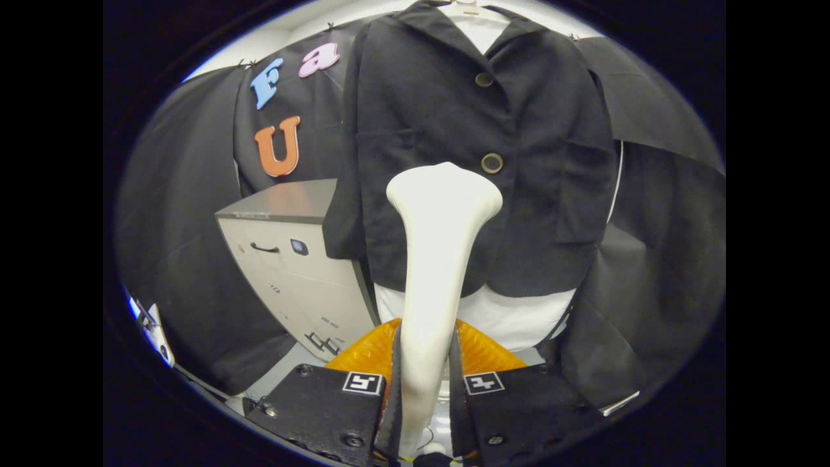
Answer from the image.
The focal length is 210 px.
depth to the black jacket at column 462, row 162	213 mm
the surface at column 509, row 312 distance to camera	259 mm
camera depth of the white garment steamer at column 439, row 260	125 mm
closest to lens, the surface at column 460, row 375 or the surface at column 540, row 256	the surface at column 460, row 375
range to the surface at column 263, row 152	716 mm
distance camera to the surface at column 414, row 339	108 mm
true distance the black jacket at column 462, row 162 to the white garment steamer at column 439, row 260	144 mm
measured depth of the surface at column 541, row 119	172 mm
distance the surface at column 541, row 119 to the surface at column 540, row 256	195 mm
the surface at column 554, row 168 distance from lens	188 mm
